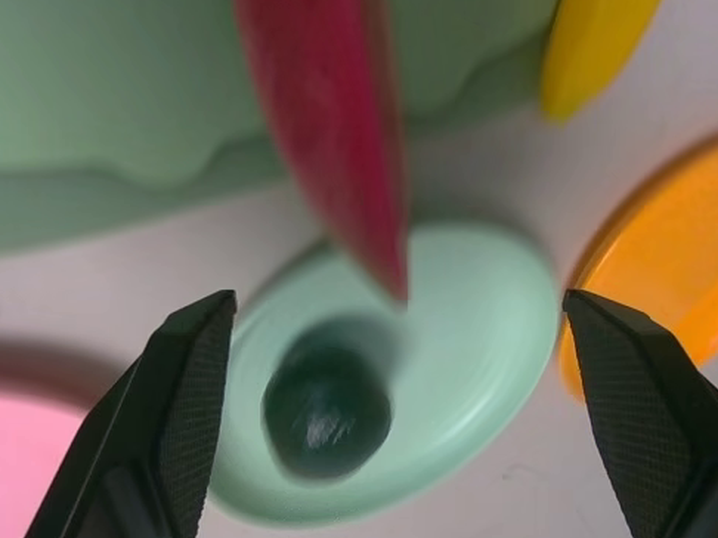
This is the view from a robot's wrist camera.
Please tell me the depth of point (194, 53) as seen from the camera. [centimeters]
roughly 17.9 cm
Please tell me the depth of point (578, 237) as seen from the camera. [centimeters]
roughly 29.6 cm
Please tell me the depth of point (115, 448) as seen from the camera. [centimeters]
roughly 7.9 cm
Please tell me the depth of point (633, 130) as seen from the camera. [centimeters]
roughly 27.3 cm
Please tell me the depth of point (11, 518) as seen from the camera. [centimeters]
roughly 24.1 cm
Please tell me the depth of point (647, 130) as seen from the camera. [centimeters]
roughly 27.7 cm
